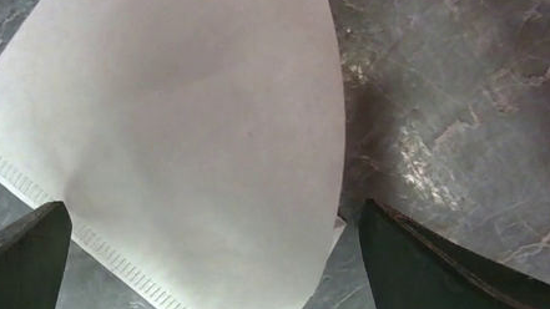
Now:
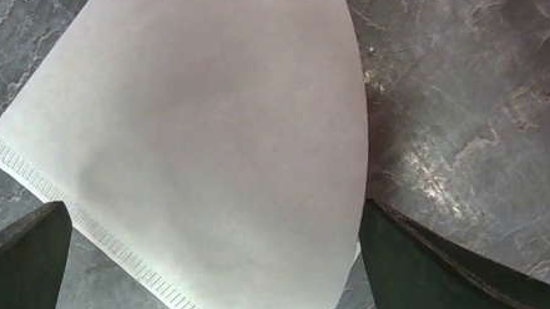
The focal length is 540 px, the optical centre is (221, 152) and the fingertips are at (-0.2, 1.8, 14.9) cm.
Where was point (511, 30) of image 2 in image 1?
[492, 10]
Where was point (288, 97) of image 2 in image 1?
[264, 81]
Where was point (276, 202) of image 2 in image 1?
[252, 189]
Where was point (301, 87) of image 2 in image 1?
[277, 70]
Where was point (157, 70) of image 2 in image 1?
[128, 53]
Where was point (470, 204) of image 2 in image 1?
[450, 190]
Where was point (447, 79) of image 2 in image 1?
[426, 61]
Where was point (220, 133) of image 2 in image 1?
[193, 119]
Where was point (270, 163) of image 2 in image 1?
[245, 148]
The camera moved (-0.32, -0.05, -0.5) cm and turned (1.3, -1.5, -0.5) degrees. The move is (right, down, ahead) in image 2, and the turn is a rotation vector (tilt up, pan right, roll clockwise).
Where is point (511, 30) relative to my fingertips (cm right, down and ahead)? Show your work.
In image 1: (492, 10)
Lens distortion: small
Without the rotation = (492, 10) rotated by (-1.3, 1.5, 0.5) degrees = (510, 24)
Parallax in y = 24 − 30 = -6 px, too small to triangulate
Depth ≈ 14.3 cm
Right of the camera = (x − centre x) × depth / focal length = (511 − 221) × 14.3 / 540 = 7.7 cm
Down from the camera = (y − centre y) × depth / focal length = (30 − 152) × 14.3 / 540 = -3.2 cm
Offset = (right, down, depth) − fingertips = (7.7, -3.2, 14.3) − (-0.2, 1.8, 14.9) = (7.9, -5.0, -0.6) cm
If I closed now, would that point be between the fingertips? no
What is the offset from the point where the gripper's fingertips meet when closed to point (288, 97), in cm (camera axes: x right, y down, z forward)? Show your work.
In image 1: (264, 81)
Lens distortion: small
Without the rotation = (264, 81) rotated by (-1.3, 1.5, 0.5) degrees = (279, 94)
Parallax in x = 279 − 288 = -9 px, too small to triangulate
Depth ≈ 15.1 cm
Right of the camera = (x − centre x) × depth / focal length = (288 − 221) × 15.1 / 540 = 1.9 cm
Down from the camera = (y − centre y) × depth / focal length = (97 − 152) × 15.1 / 540 = -1.5 cm
Offset = (right, down, depth) − fingertips = (1.9, -1.5, 15.1) − (-0.2, 1.8, 14.9) = (2.1, -3.3, 0.2) cm
If I closed now, would that point be between the fingertips? no
